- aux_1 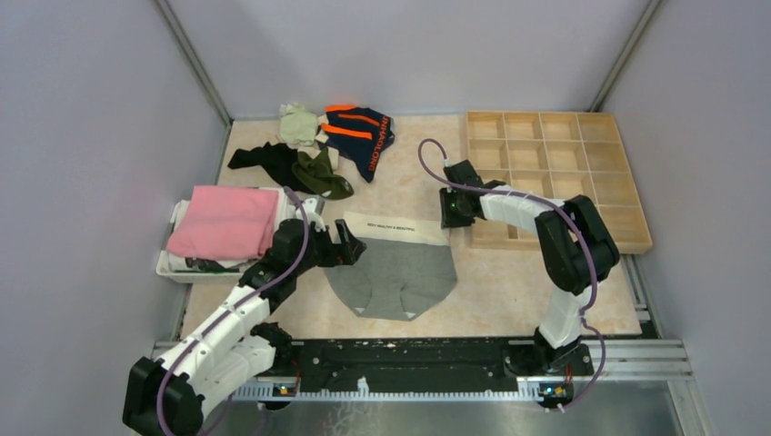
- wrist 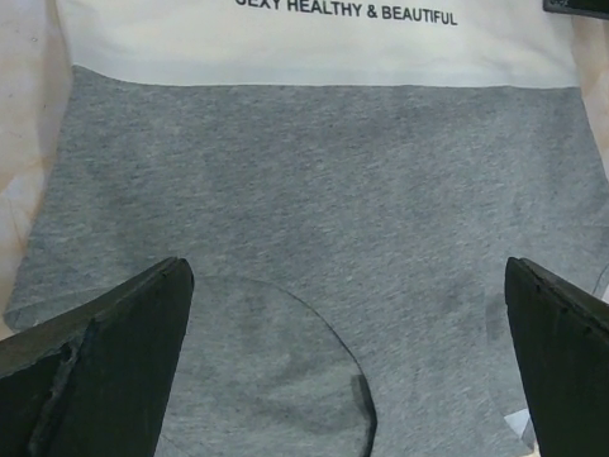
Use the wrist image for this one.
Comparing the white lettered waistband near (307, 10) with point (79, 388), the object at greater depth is the white lettered waistband near (307, 10).
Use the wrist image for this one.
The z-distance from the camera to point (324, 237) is 26.6 centimetres.
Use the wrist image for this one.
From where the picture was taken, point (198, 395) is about 24.0 centimetres away.
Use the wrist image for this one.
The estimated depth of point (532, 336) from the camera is 12.3 centimetres.
